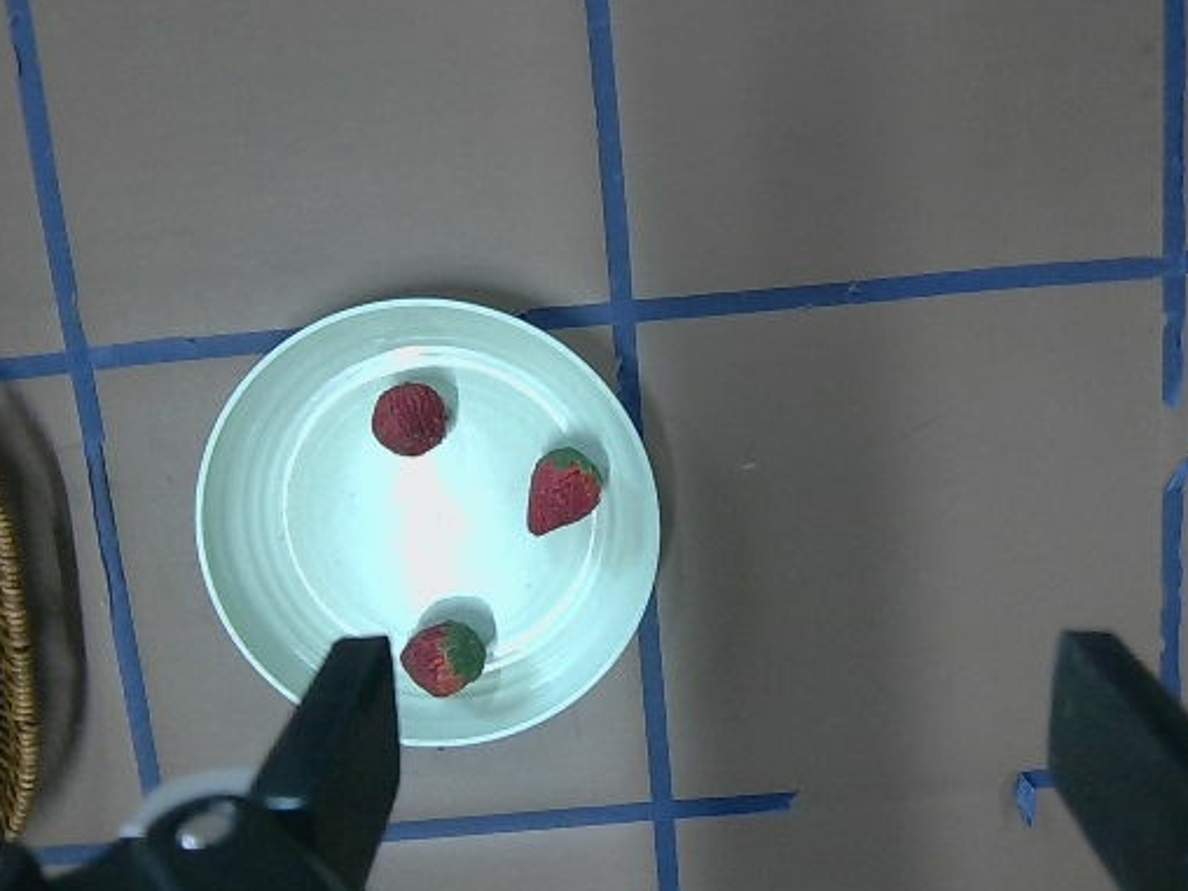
1. Ignore everything else; how wide is the strawberry at (564, 480) in cm? A rough figure will do.
About 3cm
2. How far back from the lens is the plate at (335, 539) in cm? A rough figure will do.
About 48cm
